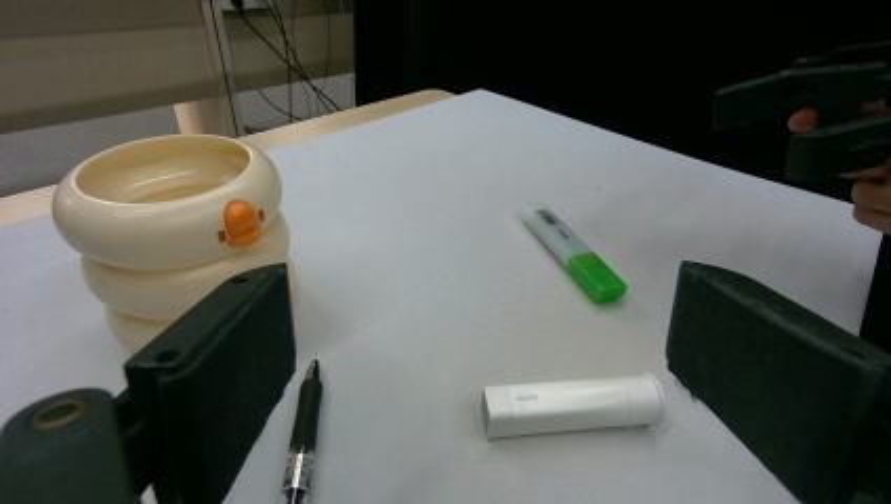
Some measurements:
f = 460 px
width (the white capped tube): 0.024m
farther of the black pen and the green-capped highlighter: The green-capped highlighter
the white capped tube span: 0.092m
